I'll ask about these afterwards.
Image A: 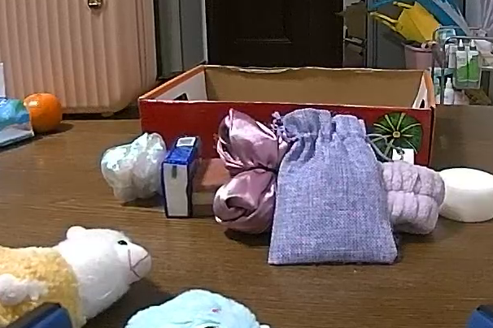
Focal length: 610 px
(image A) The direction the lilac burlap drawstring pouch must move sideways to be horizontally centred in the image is left.
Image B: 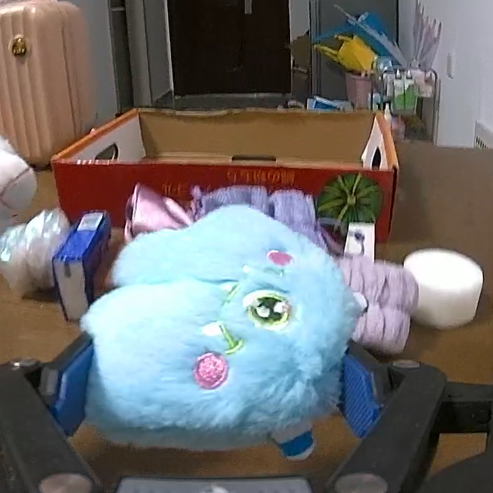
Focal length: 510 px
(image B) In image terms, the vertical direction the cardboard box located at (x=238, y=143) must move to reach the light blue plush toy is down.
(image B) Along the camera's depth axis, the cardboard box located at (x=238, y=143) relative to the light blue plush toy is farther.
